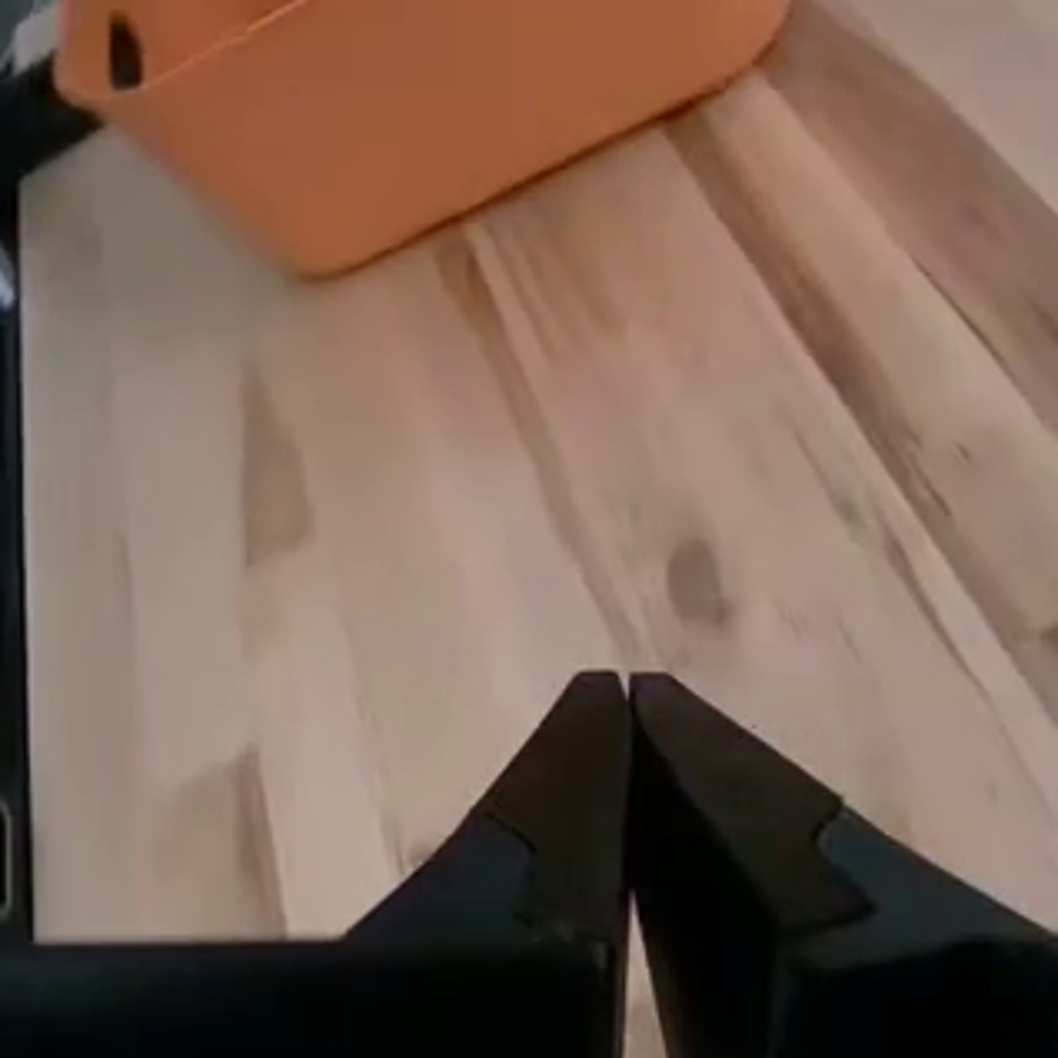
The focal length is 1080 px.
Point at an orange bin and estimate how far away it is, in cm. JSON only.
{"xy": [354, 74], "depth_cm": 37.2}
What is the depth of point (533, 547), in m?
0.36
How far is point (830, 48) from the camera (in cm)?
41.5
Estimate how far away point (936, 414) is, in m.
0.32
